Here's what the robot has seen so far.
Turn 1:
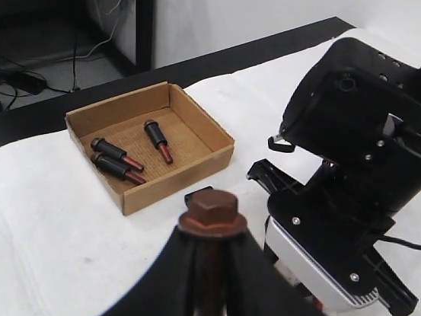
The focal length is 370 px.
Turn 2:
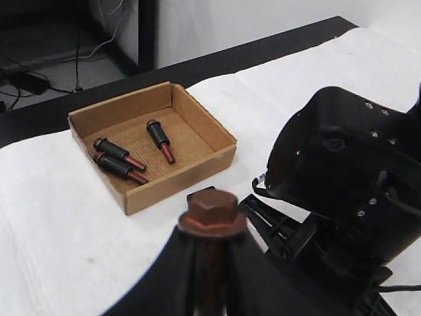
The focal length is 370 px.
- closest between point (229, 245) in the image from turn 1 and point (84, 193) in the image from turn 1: Point (229, 245) in the image from turn 1
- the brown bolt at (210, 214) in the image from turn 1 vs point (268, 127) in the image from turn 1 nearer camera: The brown bolt at (210, 214) in the image from turn 1
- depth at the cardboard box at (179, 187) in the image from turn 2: 445 millimetres
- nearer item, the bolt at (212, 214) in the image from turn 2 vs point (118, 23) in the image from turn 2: The bolt at (212, 214) in the image from turn 2
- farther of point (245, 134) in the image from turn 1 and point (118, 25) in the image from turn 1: Point (118, 25) in the image from turn 1
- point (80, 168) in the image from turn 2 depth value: 457 millimetres
